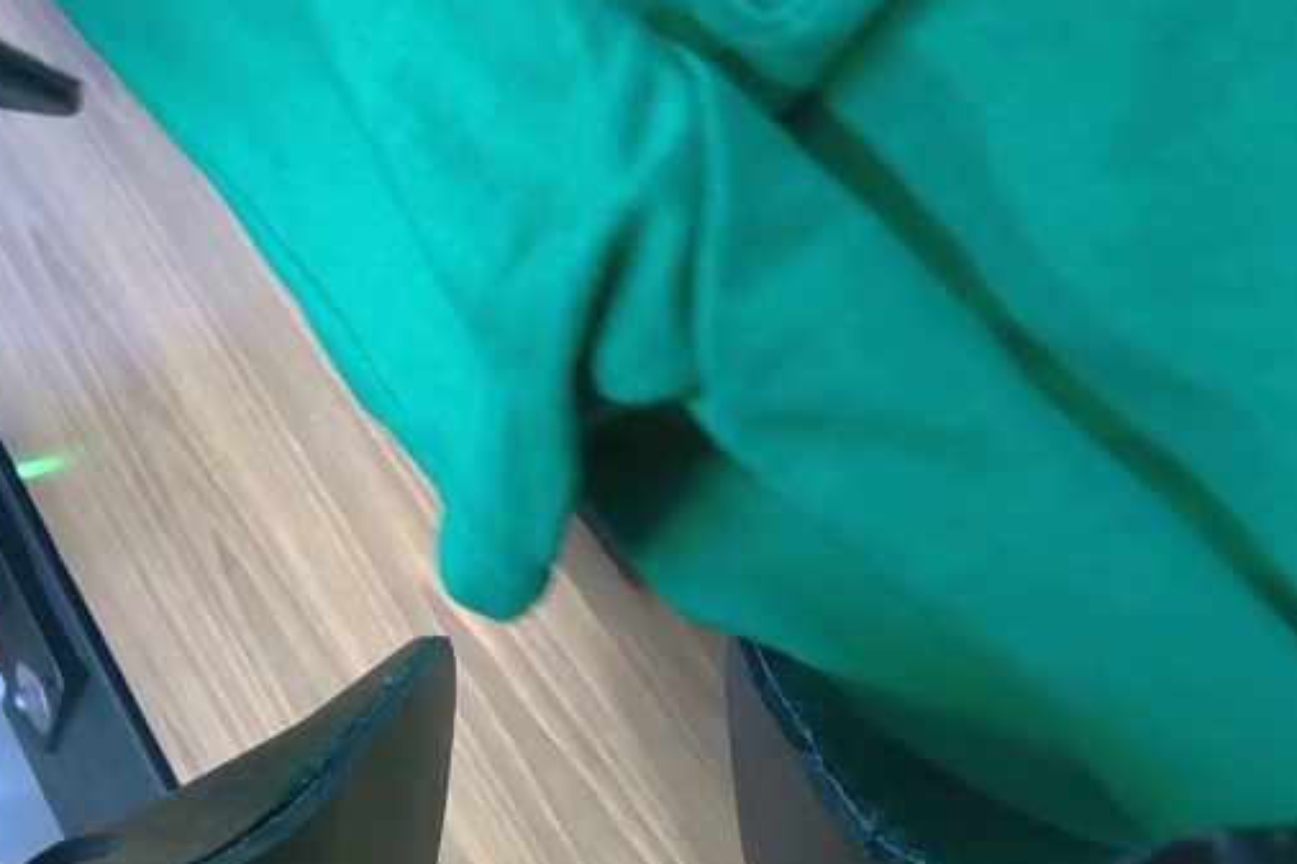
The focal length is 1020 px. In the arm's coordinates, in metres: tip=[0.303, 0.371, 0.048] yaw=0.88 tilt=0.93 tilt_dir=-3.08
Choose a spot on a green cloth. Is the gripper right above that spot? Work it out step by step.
Green cloth: pixel (944, 267)
Where the gripper would land: (666, 619)
Error right in the image: about 0.047 m
Error up in the image: about 0.054 m
Image right, in the arm's axes = (cos(yaw), sin(yaw)) = (cos(0.88), sin(0.88)) = (0.637, 0.771)
Image up, in the arm's axes = (-sin(yaw), cos(yaw)) = (-0.771, 0.637)
Move = error right * image right + error up * image up = 0.047 * (0.637, 0.771) + 0.054 * (-0.771, 0.637) = (-0.012, 0.071) m
Target = tip + move = (0.303, 0.371) + (-0.012, 0.071) = (0.291, 0.442) m
Distance to move = sqrt((-0.012)^2 + 0.071^2) = 0.072 m
Lined up (within 0.02 m)? 0.072 >= 0.02, so no
